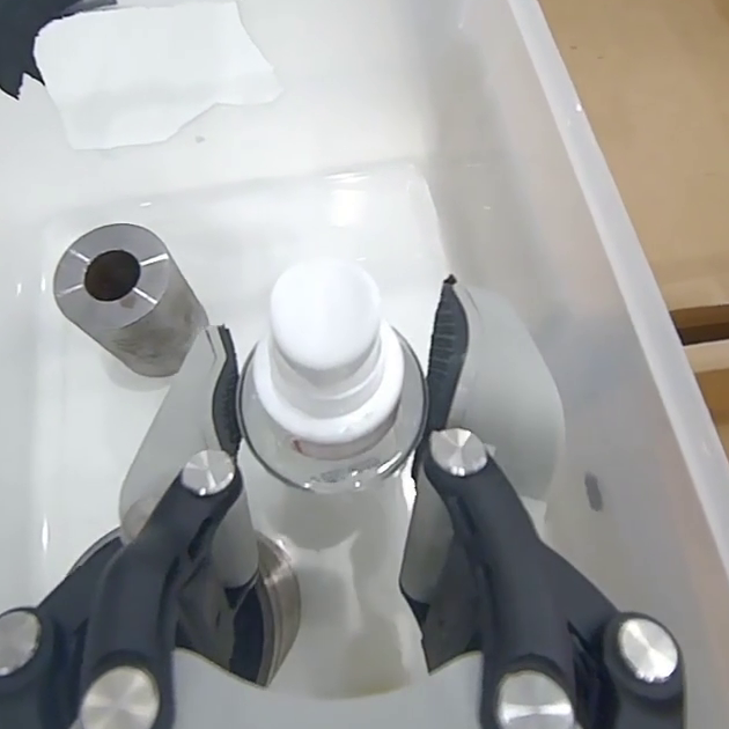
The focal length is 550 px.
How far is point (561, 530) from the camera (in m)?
0.166
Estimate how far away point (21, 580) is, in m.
0.186
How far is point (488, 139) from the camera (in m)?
0.176
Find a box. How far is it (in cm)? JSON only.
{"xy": [728, 90], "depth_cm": 25.0}
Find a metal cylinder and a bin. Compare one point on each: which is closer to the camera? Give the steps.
Metal cylinder: at (126, 304), depth: about 17.0 cm
Bin: at (554, 75), depth: about 13.8 cm
Depths: 13.8 < 17.0
Closer to the camera: bin
